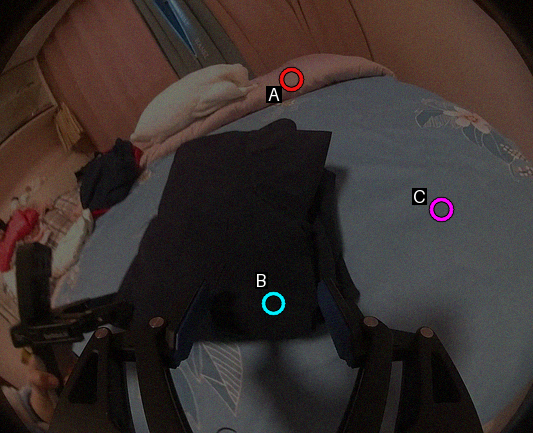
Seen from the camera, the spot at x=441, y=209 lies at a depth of 14.1cm.
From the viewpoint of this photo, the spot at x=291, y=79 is 55.3cm away.
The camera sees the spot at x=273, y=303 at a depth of 12.7cm.
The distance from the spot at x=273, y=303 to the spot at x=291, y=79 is 69.9cm.
